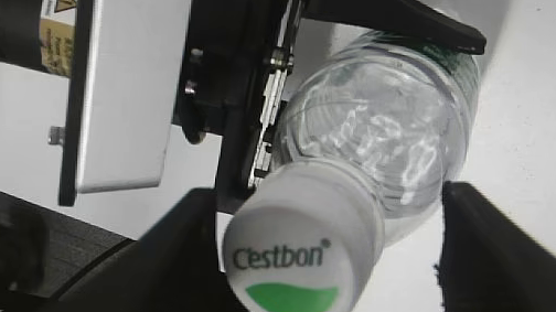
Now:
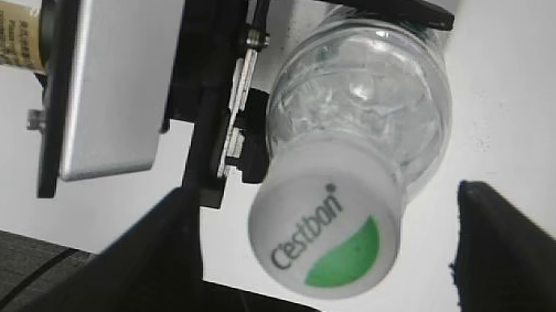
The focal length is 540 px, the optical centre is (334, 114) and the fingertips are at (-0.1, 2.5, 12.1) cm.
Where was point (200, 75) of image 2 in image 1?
[222, 94]
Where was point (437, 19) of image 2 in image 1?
[467, 43]
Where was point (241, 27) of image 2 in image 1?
[266, 47]
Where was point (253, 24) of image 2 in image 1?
[281, 43]
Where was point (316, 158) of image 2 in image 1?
[284, 194]
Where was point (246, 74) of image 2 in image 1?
[276, 90]
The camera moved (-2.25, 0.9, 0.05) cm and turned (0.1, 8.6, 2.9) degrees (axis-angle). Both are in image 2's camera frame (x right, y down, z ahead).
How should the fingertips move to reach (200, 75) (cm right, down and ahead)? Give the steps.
Match in image 1: (222, 94)
Lens distortion: small
Without the rotation = (222, 94) rotated by (-0.1, -8.6, -2.9) degrees = (133, 102)
Parallax in x = 133 − 200 = -67 px
Pixels from centre = 133 − 334 = -201 px
Depth = (focal length × move right − pixels from centre × move ahead) / parallax = (540 × (-2.25) − (-201) × 0.05) / (-67) = (-1215 − (-10.05)) / (-67) = -1204.95 / (-67) = 18.0 cm
Right of the camera = (x − centre x) × depth / focal length = (200 − 334) × 18.0 / 540 = -4.5 cm
Down from the camera = (y − centre y) × depth / focal length = (75 − 114) × 18.0 / 540 = -1.3 cm
Offset = (right, down, depth) − fingertips = (-4.5, -1.3, 18.0) − (-0.1, 2.5, 12.1) = (-4.4, -3.8, 5.9) cm
If I closed now, would that point be between the fingertips? no
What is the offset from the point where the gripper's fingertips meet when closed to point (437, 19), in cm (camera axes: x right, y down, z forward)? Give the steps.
Match in image 1: (467, 43)
Lens distortion: small
Without the rotation = (467, 43) rotated by (-0.1, -8.6, -2.9) degrees = (380, 41)
Parallax in x = 380 − 437 = -57 px
Pixels from centre = 380 − 334 = 46 px
Depth = (focal length × move right − pixels from centre × move ahead) / parallax = (540 × (-2.25) − 46 × 0.05) / (-57) = (-1215 − 2.3) / (-57) = -1217.3 / (-57) = 21.4 cm
Right of the camera = (x − centre x) × depth / focal length = (437 − 334) × 21.4 / 540 = 4.1 cm
Down from the camera = (y − centre y) × depth / focal length = (19 − 114) × 21.4 / 540 = -3.8 cm
Offset = (right, down, depth) − fingertips = (4.1, -3.8, 21.4) − (-0.1, 2.5, 12.1) = (4.2, -6.3, 9.3) cm
If I closed now, would that point be between the fingertips? no
